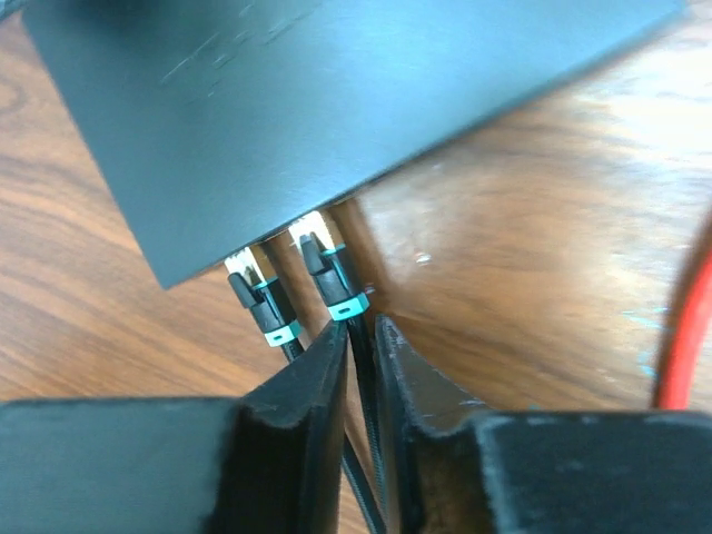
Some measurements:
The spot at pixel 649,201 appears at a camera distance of 4.5 inches.
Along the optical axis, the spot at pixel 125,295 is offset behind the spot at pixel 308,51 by 3.3 inches.
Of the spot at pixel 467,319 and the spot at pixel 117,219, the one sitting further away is the spot at pixel 117,219.
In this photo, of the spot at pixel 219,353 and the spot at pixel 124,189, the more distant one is the spot at pixel 219,353.
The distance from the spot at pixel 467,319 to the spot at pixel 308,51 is 3.6 inches.
